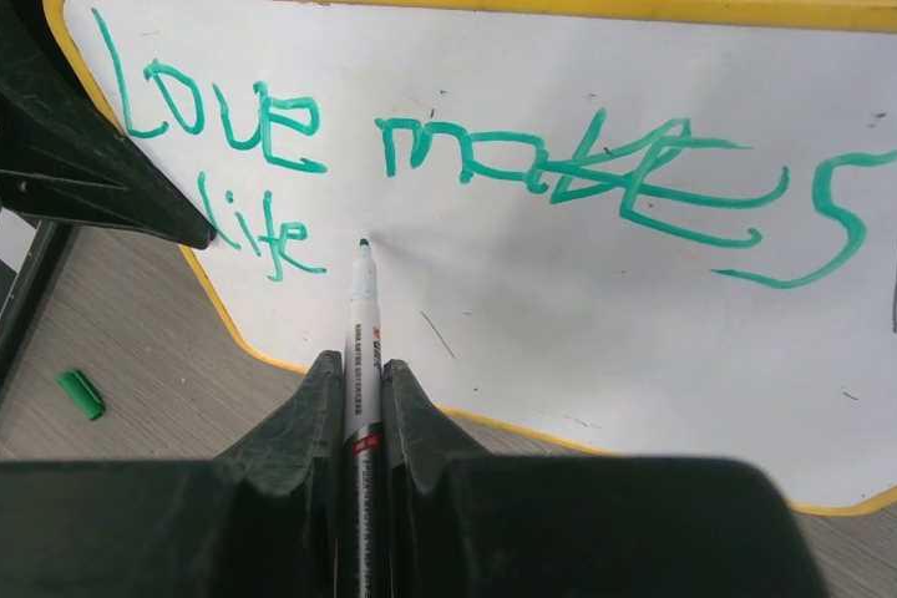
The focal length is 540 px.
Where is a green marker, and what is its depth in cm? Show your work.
Pixel: (72, 380)
Edge pixels: (65, 372), (101, 415)
Apparent size = √((101 − 65)² + (415 − 372)²) = 56 px
Real size ≈ 4.1 cm
Depth = focal length × real size ÷ apparent size = 540 × 4.1 ÷ 56 = 39.5 cm
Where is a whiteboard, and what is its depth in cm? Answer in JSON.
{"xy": [618, 183], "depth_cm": 14.0}
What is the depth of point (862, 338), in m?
0.150
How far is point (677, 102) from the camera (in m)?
0.117
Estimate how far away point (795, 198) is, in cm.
12.4
